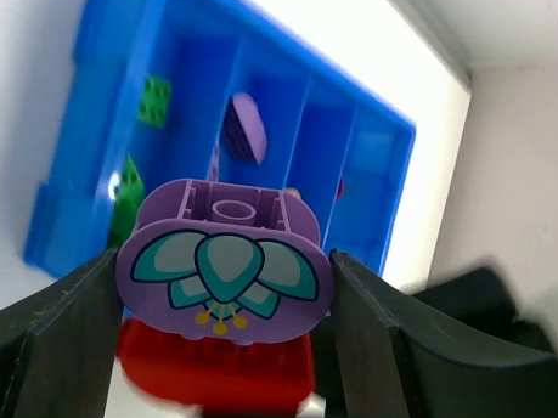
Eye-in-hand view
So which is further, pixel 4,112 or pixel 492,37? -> Pixel 492,37.
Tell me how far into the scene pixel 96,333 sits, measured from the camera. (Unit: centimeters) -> 11.5 centimetres.
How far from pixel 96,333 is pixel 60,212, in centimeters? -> 17.8 centimetres.
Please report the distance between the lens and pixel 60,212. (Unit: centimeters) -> 27.0 centimetres.
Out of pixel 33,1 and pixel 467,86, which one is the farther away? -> Pixel 467,86.
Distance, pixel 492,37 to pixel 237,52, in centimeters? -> 60.8 centimetres.
